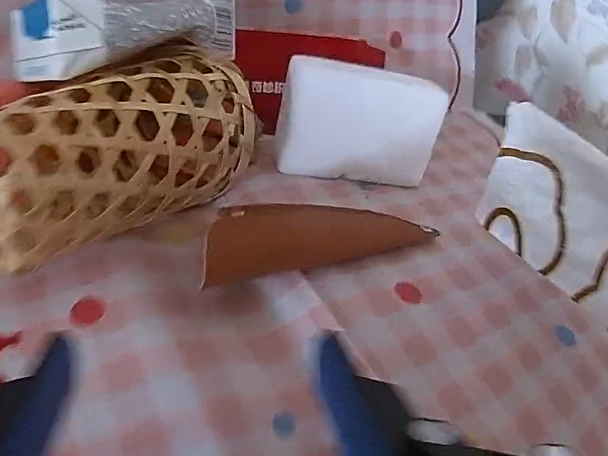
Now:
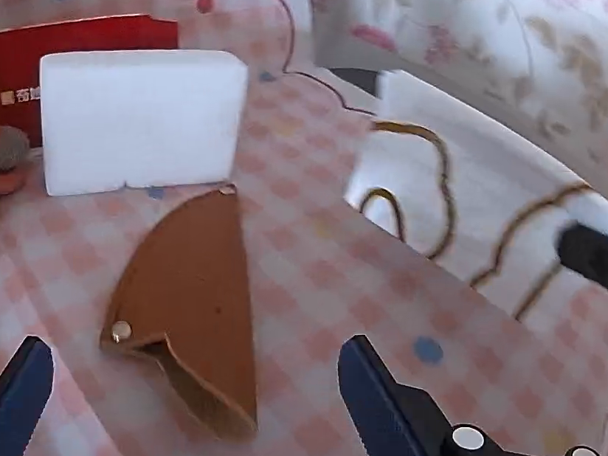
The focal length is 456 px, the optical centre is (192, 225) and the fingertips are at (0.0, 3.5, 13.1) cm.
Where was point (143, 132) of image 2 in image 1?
[367, 133]
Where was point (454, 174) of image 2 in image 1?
[567, 199]
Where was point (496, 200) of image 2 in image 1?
[601, 225]
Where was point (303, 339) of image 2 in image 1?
[446, 324]
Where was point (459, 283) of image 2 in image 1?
[565, 297]
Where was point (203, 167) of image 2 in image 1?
[404, 173]
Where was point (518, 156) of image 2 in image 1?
out of view
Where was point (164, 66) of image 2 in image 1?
[392, 83]
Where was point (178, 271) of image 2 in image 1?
[374, 252]
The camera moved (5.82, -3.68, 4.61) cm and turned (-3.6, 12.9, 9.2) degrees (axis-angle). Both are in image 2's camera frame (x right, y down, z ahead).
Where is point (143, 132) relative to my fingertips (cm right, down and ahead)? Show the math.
Same point in image 1: (367, 133)
Lens distortion: too large to triangulate
Estimated depth ≈ 21.8 cm
Right of the camera = (x - centre x) * depth / focal length = (143 - 192) * 21.8 / 456 = -2.3 cm
Down from the camera = (y - centre y) * depth / focal length = (132 - 225) * 21.8 / 456 = -4.4 cm
From the fingertips = (right, down, depth) - fingertips = (-2.3, -4.4, 21.8) - (0.0, 3.5, 13.1) = (-2.3, -7.9, 8.7) cm
If I closed now, would that point be between the fingertips? no
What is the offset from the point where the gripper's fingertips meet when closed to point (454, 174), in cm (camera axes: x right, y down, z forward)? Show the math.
Same point in image 1: (567, 199)
Lens distortion: too large to triangulate
Estimated depth ≈ 17.0 cm
Right of the camera ≈ 11.1 cm
Down from the camera ≈ -2.2 cm
From the fingertips = (right, down, depth) - fingertips = (11.1, -2.2, 17.0) - (0.0, 3.5, 13.1) = (11.1, -5.7, 3.9) cm
If I closed now, would that point be between the fingertips? no
